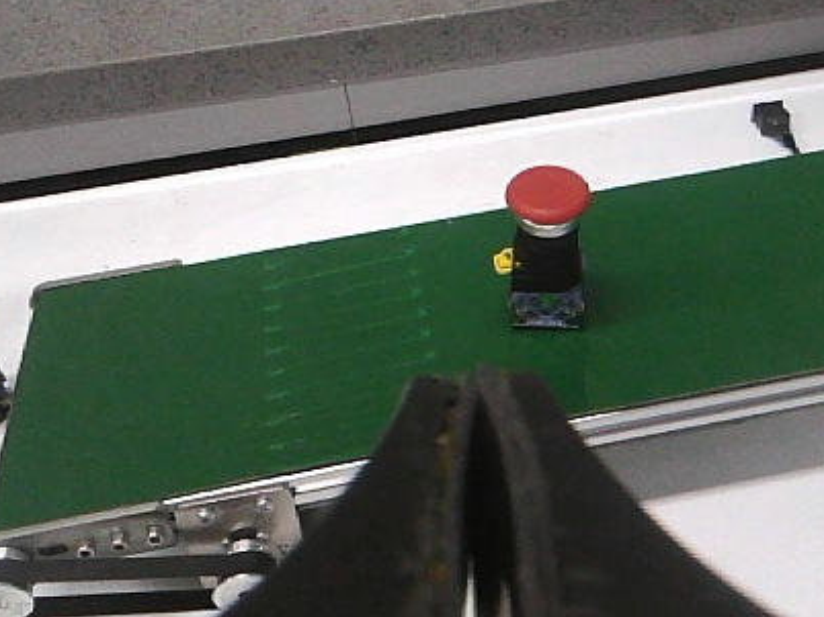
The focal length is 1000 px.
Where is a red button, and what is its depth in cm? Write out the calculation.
Location: (546, 195)
Edge pixels: (507, 195), (589, 195)
Apparent size = 589 − 507 = 82 px
Actual size ≈ 3.6 cm
Depth = focal length × actual size ÷ apparent size = 1000 × 3.6 ÷ 82 = 43.9 cm
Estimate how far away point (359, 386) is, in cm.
46.5
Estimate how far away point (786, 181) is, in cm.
54.7
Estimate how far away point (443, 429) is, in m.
0.101
